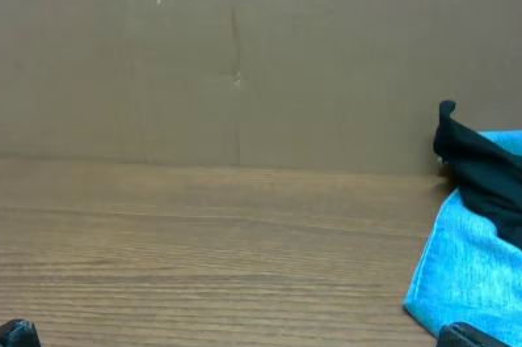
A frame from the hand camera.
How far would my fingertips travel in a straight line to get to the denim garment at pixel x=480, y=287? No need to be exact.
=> 14in
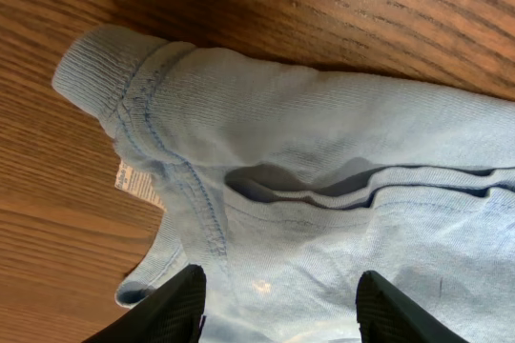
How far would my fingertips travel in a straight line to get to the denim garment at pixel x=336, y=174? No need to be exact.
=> 2in
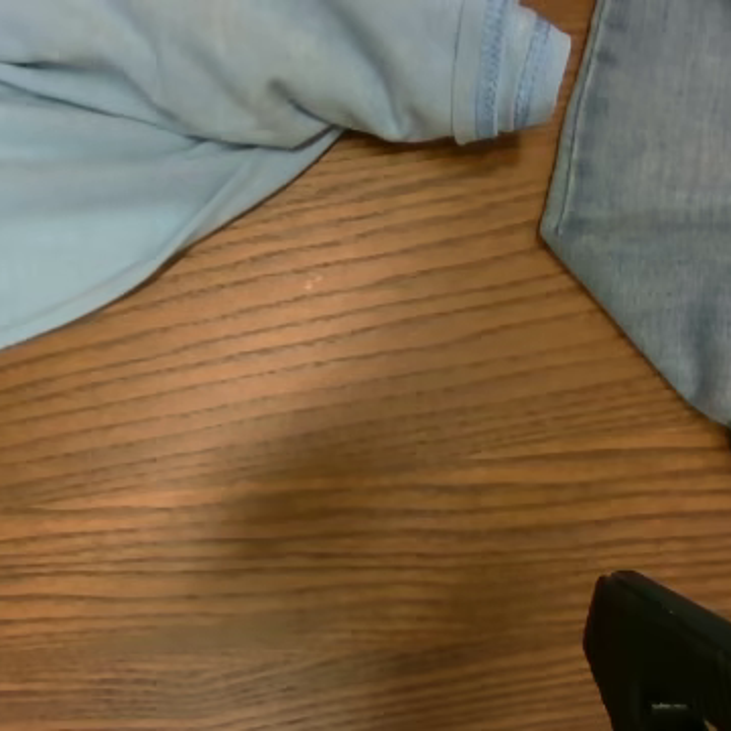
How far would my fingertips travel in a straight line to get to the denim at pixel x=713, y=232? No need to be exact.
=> 10in
